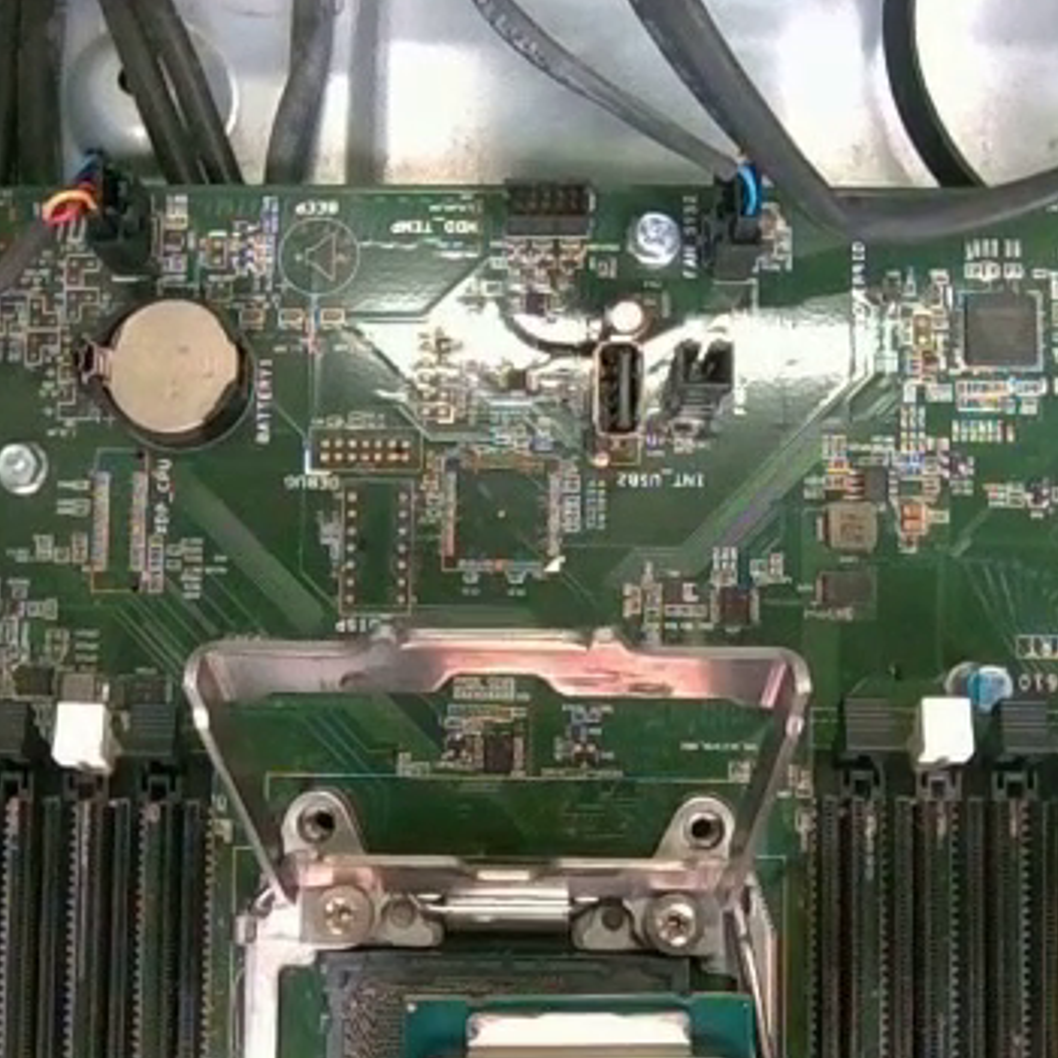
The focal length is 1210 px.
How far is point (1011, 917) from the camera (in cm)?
16.8
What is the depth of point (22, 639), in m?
0.178
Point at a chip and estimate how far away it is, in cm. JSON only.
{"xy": [1002, 318], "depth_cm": 17.7}
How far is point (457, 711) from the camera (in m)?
0.175
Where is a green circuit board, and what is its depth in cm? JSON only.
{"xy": [926, 485], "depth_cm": 17.6}
